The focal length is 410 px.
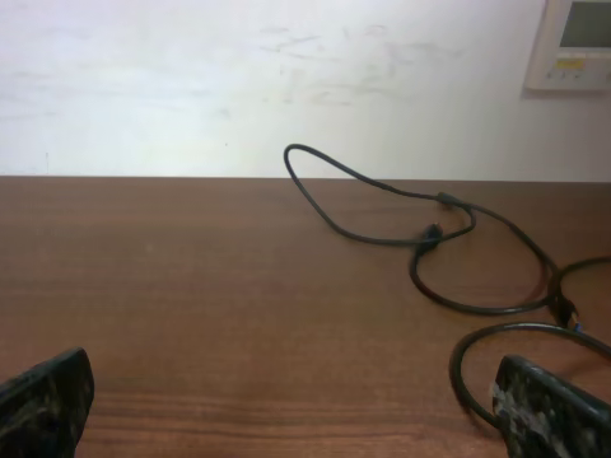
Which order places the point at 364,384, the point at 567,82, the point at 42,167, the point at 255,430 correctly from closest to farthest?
the point at 255,430
the point at 364,384
the point at 567,82
the point at 42,167

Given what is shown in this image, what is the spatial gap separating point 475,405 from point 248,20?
48.9cm

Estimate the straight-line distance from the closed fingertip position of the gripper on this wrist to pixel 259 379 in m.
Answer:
0.225

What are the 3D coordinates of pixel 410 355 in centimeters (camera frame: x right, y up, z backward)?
(8.3, -10.0, -32.9)

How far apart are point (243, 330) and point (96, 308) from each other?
13.6 centimetres

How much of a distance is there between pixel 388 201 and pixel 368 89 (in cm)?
15.7

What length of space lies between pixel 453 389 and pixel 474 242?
226 mm

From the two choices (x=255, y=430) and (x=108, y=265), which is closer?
(x=255, y=430)

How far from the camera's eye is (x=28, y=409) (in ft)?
0.234

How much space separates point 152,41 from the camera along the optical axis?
0.527 metres

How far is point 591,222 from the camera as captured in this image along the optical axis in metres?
0.539

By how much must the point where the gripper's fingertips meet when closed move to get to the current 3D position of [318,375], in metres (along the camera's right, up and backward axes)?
(0.012, -0.076, -0.215)

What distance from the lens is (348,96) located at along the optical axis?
22.57 inches

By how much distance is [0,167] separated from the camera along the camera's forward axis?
0.601m

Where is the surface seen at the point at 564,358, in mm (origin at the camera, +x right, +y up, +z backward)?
(207, -103, -333)

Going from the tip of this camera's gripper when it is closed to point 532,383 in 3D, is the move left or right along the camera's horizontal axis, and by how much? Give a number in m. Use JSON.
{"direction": "right", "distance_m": 0.047}

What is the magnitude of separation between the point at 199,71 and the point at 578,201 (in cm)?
56.1

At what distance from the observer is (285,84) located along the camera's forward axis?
0.562 m

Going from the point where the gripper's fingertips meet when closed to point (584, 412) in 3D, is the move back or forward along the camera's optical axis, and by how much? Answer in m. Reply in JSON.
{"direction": "back", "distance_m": 0.027}

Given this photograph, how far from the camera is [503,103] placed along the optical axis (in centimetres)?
58.7

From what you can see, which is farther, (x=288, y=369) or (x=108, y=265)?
(x=108, y=265)

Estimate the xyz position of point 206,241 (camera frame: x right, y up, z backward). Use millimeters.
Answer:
(-112, -14, -468)

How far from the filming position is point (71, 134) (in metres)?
0.581

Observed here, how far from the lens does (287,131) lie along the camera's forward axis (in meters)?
0.594

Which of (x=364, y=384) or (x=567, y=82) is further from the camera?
(x=567, y=82)

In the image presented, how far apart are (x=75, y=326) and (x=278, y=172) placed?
0.362 m

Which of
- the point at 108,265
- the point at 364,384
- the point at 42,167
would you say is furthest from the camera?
the point at 42,167
